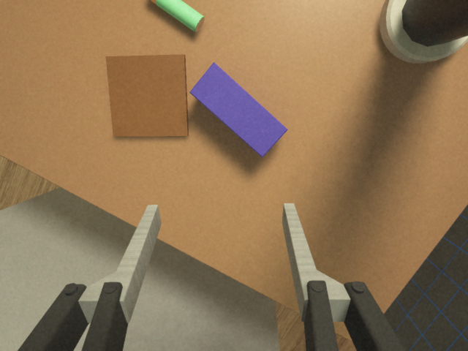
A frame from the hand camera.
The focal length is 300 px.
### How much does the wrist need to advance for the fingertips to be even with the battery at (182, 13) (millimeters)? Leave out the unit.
231

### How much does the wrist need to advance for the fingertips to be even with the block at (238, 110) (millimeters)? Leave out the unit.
169

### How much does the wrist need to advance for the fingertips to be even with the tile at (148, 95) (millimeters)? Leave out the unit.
217

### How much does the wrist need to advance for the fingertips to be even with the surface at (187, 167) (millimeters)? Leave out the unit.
192

